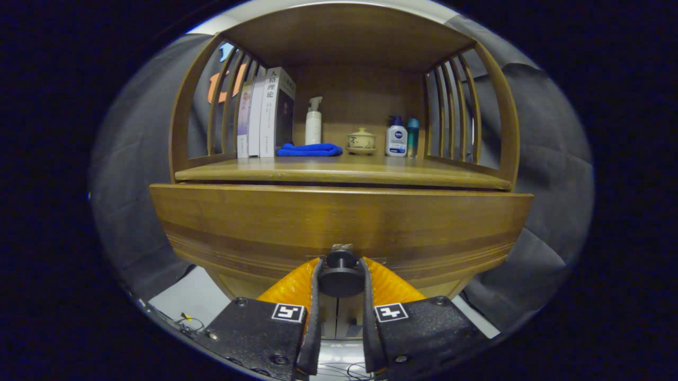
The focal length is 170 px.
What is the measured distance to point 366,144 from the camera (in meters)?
0.415

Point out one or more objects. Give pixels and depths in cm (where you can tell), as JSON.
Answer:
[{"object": "bench", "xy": [339, 172]}, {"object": "small lidded ceramic cup", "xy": [361, 139], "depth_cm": 41.1}, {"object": "folded blue cloth", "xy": [310, 150], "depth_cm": 35.8}, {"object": "drawer knob", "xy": [340, 269]}, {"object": "white pump bottle", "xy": [313, 123], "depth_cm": 42.5}]

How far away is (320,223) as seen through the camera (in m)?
0.134

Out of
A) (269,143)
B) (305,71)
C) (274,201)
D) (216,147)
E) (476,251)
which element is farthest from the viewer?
(305,71)

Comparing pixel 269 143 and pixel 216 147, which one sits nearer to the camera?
pixel 216 147

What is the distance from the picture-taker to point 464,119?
26.7cm

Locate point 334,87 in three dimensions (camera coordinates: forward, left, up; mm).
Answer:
(427, 29, 375)

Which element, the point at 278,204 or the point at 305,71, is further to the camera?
the point at 305,71

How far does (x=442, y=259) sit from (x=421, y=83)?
593mm

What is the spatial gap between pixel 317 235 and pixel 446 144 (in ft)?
1.356

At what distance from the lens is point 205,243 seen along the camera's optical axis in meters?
0.142

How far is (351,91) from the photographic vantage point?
0.433 meters

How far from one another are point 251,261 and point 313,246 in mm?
77

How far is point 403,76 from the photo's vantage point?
40.5 cm

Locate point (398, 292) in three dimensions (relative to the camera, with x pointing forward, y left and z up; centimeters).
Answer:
(7.9, -3.2, -6.7)

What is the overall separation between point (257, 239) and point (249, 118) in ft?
1.105

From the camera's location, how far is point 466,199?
12.8 cm

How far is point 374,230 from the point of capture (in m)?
0.137
